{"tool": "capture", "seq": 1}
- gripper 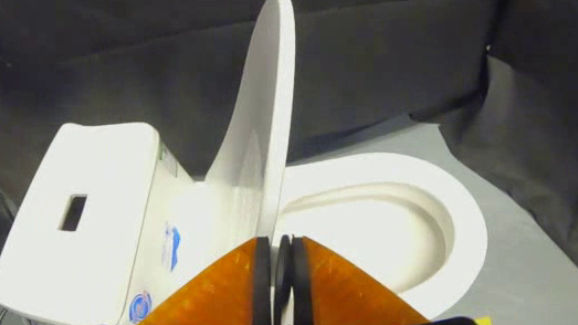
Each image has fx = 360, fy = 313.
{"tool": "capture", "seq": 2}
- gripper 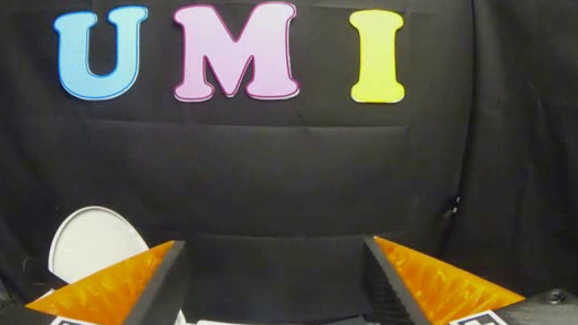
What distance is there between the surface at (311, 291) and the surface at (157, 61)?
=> About 950 mm.
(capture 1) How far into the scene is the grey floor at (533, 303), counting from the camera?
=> About 778 mm.
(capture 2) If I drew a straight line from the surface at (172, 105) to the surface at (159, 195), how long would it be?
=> About 313 mm.
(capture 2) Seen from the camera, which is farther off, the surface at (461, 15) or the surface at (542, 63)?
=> The surface at (461, 15).
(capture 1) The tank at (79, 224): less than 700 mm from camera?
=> Yes.
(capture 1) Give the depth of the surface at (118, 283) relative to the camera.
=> About 345 mm.
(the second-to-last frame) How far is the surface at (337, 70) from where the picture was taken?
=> About 850 mm.
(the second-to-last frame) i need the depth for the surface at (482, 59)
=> About 911 mm.
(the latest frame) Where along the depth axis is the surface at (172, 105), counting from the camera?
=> About 987 mm.
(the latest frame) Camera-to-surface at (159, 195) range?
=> About 1036 mm.
